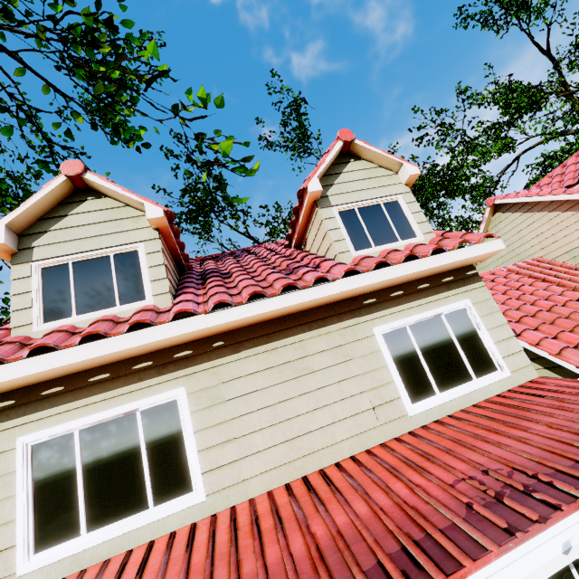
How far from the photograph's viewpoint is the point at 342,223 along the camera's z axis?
551 centimetres

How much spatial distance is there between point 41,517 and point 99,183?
460cm

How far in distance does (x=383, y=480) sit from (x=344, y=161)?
18.4 ft

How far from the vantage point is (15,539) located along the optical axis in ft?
10.5

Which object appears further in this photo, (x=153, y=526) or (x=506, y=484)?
(x=153, y=526)

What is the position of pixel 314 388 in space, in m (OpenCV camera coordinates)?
(0.37, 1.46, 4.27)

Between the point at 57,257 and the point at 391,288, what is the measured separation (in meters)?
5.43

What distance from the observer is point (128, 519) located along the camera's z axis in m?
3.43

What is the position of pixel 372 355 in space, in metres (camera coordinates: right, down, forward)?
(1.32, 1.04, 4.60)

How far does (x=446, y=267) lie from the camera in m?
5.11

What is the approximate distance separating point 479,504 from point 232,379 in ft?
9.94

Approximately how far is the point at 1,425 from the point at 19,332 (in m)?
1.18

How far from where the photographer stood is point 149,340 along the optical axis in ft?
12.2

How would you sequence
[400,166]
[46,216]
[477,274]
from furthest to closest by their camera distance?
[400,166] > [477,274] > [46,216]

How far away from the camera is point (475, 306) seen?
522cm

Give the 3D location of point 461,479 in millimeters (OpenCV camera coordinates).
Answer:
(1749, 1923, 2938)

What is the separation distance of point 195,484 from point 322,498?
1.60 m

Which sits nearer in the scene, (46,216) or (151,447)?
(151,447)

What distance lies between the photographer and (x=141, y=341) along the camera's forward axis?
3713mm

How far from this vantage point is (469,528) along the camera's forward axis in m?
2.31

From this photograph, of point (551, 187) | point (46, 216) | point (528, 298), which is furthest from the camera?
point (551, 187)

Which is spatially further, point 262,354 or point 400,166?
point 400,166

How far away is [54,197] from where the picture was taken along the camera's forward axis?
4.69m
